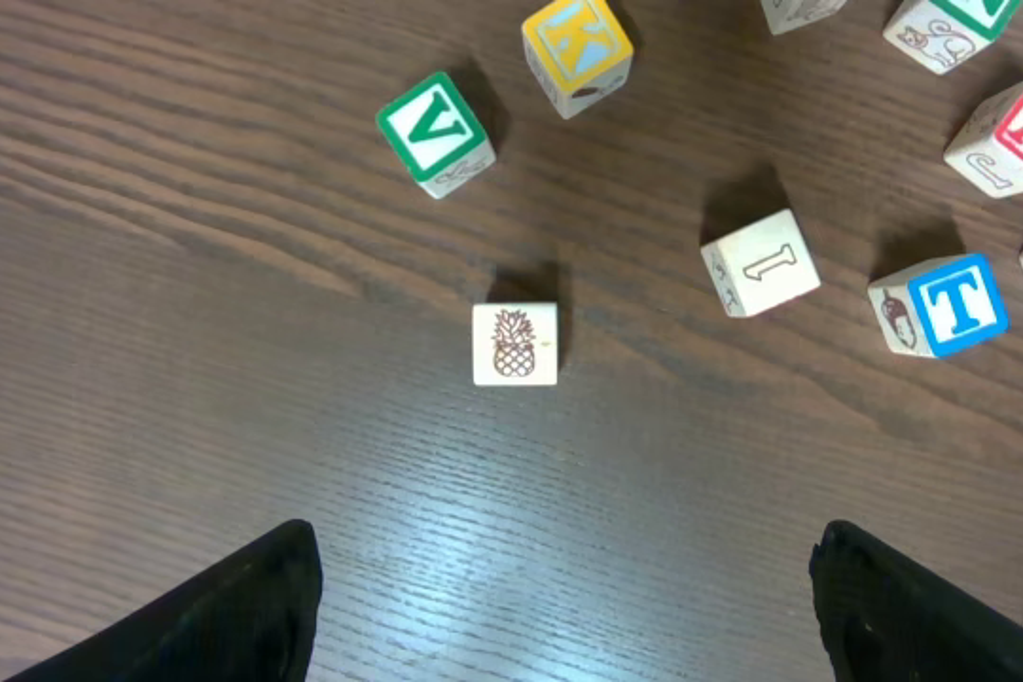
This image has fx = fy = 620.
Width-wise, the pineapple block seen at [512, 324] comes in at 1.2 in.
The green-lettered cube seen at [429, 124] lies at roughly 8.5 in from the camera.
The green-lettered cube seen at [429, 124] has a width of 1.1 in.
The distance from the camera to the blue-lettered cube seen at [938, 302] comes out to 8.6 in.
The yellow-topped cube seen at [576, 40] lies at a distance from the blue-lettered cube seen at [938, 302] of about 6.3 in.
